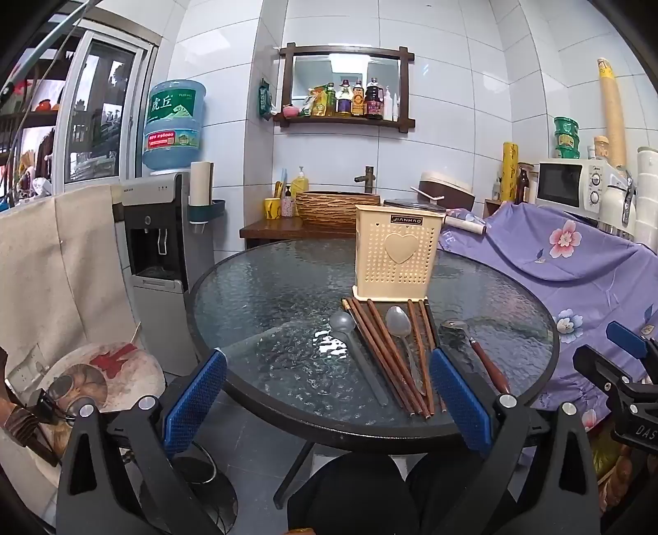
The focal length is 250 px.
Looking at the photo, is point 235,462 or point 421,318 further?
point 235,462

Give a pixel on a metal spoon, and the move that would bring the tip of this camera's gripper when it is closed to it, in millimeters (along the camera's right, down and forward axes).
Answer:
(403, 333), offset (103, 44, 198)

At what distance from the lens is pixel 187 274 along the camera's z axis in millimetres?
896

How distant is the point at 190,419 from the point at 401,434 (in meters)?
0.177

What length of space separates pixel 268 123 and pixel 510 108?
153.3 cm

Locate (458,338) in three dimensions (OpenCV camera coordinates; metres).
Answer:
(0.192, 0.090, 0.328)

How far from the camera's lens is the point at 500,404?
0.059 meters

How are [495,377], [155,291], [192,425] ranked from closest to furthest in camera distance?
[192,425], [495,377], [155,291]

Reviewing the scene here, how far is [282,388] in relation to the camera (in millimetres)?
238

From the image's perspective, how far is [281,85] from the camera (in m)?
1.136

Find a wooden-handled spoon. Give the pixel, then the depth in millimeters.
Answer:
(485, 358), 256 millimeters

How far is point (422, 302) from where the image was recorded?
41.6 centimetres

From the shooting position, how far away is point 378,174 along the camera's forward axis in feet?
4.301

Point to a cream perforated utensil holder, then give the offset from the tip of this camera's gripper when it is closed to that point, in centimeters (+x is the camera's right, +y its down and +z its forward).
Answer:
(396, 251), offset (11.0, -7.5, 26.5)

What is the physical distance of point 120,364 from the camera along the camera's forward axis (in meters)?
0.338

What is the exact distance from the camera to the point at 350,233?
38.07 inches

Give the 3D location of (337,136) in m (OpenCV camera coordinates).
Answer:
(0.048, -0.782, 1.252)

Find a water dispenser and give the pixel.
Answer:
(161, 247)

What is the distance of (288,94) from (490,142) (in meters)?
1.244

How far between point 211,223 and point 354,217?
64.4 centimetres

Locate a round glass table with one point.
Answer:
(267,288)

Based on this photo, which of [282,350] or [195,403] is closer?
[195,403]

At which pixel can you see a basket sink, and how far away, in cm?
(337, 208), 97.8 cm
